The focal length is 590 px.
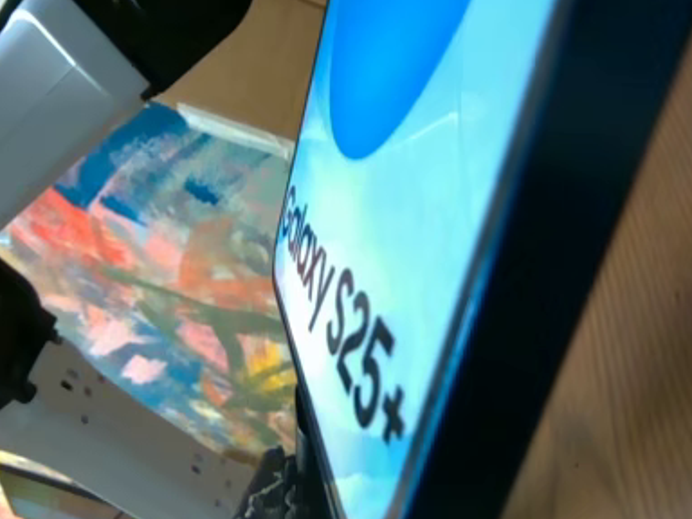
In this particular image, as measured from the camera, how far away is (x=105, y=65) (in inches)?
8.57

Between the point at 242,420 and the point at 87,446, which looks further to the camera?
the point at 242,420

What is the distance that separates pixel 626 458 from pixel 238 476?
249mm

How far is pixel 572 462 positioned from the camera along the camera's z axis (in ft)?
1.19

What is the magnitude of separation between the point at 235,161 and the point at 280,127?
4.31 inches

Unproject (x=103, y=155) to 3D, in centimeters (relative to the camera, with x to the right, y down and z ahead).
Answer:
(-38.1, -16.3, 89.2)

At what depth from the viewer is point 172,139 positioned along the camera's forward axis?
865mm

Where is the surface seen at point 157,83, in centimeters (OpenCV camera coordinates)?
(-7.5, -6.9, 22.7)

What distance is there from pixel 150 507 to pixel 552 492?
0.844ft

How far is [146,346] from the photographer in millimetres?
1282

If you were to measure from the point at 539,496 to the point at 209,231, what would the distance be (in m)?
0.75

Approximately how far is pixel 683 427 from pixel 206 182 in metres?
0.76

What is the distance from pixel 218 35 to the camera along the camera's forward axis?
221 millimetres

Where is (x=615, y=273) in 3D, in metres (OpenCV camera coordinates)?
(0.168, 0.009, 0.380)

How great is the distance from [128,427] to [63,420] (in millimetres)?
42

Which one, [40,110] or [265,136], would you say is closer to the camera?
[40,110]

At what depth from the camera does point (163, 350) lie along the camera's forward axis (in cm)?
129.1

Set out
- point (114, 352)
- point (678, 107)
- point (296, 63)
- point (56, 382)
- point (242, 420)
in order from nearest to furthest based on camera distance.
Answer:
point (56, 382), point (678, 107), point (296, 63), point (114, 352), point (242, 420)

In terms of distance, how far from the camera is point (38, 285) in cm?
114.4

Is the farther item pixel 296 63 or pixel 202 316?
pixel 202 316

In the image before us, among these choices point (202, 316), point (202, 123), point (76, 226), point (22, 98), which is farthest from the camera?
point (202, 316)

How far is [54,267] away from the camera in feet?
3.60

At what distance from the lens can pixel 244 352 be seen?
4.173 ft
